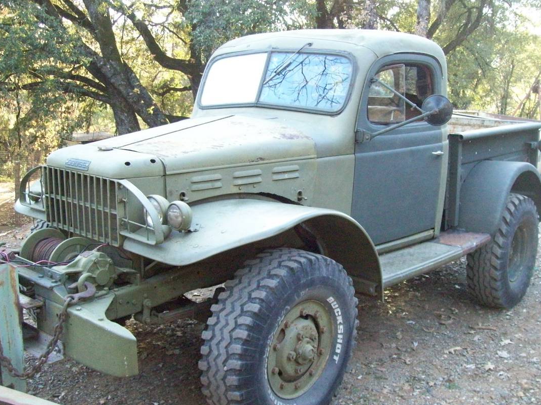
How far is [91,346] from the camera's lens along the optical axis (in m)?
2.65

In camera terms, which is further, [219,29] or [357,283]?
[219,29]

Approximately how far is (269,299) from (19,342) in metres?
1.14

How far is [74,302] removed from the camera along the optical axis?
2.75m

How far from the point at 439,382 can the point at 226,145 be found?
196 centimetres

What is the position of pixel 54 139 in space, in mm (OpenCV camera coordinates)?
(-4896, -1431, 13822)

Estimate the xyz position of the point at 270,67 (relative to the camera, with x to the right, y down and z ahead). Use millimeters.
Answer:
(0, -929, 4159)

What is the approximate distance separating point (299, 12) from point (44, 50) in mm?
4344

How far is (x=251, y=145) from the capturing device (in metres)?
3.40

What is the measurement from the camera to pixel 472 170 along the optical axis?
15.9 ft

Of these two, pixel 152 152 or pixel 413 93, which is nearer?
pixel 152 152

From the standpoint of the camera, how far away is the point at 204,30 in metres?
10.4

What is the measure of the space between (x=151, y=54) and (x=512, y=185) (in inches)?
410

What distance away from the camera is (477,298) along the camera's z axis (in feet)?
16.0

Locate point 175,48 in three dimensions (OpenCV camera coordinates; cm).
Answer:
(-240, -390, 1532)

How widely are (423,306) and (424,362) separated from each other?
3.64ft

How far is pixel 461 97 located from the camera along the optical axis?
622 inches

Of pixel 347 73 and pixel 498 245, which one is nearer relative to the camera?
pixel 347 73

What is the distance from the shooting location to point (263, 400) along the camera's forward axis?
9.50 feet

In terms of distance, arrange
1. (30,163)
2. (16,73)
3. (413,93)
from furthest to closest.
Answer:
(30,163)
(16,73)
(413,93)

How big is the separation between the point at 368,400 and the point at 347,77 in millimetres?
1992

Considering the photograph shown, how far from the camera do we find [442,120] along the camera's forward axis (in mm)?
3676

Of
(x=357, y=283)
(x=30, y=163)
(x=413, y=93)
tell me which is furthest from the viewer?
(x=30, y=163)
